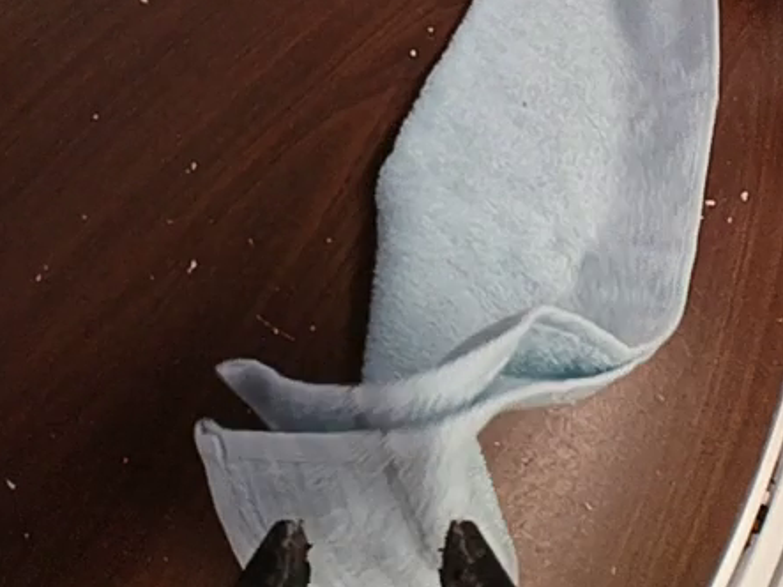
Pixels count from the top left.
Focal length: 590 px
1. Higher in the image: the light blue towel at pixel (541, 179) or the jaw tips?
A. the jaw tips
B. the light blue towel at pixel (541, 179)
B
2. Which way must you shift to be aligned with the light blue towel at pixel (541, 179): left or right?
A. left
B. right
B
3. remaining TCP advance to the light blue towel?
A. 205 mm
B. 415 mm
A
